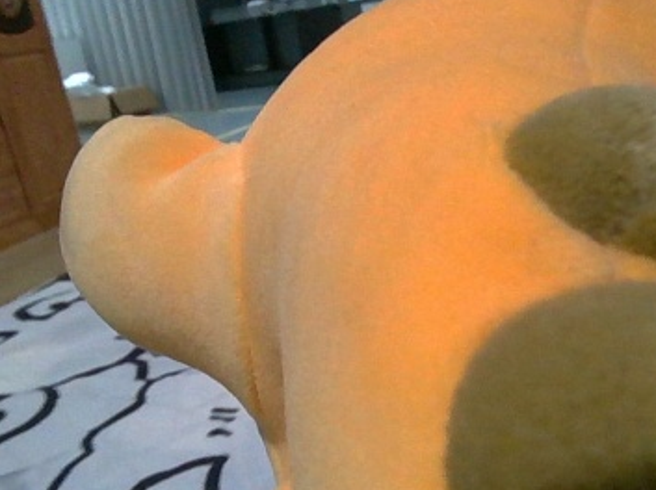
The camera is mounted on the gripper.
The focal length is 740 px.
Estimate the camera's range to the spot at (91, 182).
14.9 cm.
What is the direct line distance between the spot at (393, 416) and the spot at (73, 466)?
46.0 cm.
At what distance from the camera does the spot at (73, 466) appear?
47.9 cm.
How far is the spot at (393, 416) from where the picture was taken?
6.8 cm.
